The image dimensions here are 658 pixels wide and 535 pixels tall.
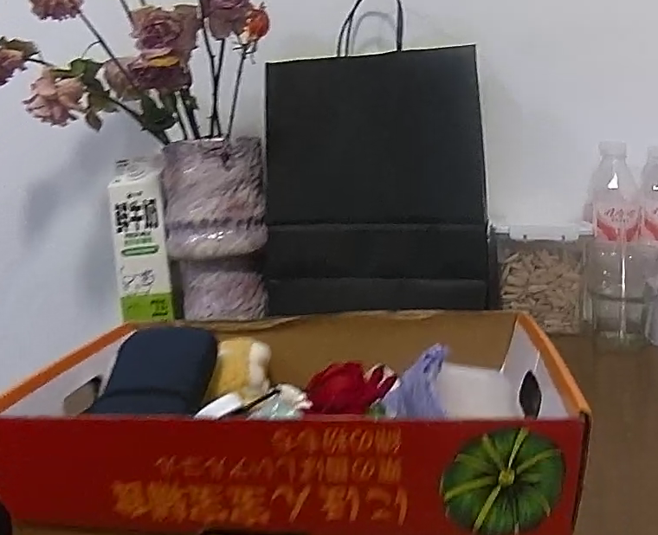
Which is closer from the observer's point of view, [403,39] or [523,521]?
[523,521]

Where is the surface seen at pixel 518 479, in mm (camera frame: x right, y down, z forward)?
(89, 96, 279)

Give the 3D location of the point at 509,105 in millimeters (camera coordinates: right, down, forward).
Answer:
(223, -212, 778)

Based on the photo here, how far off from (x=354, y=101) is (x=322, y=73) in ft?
0.172

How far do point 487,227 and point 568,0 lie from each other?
333 mm

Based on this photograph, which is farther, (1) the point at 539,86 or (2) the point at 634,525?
(1) the point at 539,86

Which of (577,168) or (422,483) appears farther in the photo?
(577,168)

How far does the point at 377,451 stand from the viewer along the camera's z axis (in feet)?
0.936

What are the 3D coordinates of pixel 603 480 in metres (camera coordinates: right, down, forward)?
(0.167, 0.122, 0.349)

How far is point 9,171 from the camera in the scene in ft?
3.241

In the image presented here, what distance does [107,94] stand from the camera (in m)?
0.798

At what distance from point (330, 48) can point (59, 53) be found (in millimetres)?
440

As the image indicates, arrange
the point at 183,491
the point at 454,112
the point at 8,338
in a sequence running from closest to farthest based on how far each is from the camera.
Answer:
1. the point at 183,491
2. the point at 454,112
3. the point at 8,338

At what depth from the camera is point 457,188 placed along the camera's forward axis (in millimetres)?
697

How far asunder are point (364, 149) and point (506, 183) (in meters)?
0.195

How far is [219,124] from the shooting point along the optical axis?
2.489ft

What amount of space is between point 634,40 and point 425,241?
38.7 cm

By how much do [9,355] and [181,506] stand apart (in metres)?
0.887

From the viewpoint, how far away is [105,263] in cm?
96.3

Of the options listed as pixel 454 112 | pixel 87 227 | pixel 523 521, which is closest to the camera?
pixel 523 521

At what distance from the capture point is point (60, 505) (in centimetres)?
32.0

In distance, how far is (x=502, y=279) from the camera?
2.318ft

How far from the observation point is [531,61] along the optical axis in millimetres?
761
